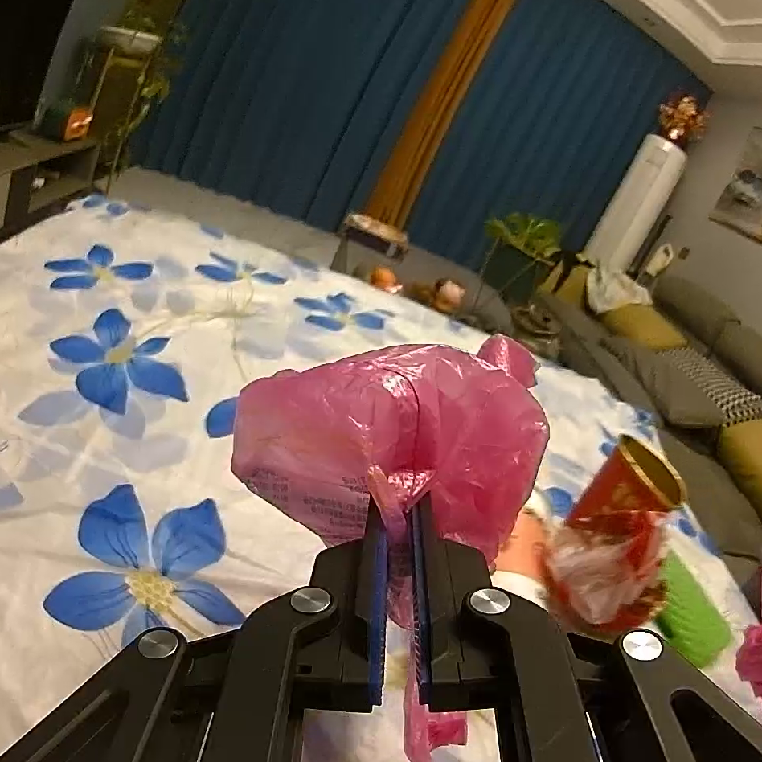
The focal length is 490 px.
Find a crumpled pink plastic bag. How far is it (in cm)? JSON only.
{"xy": [391, 428], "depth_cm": 11.4}
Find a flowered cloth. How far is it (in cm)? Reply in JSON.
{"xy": [4, 374], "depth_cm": 22.3}
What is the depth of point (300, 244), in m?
2.72
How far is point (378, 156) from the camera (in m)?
2.95
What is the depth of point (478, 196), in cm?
313.9
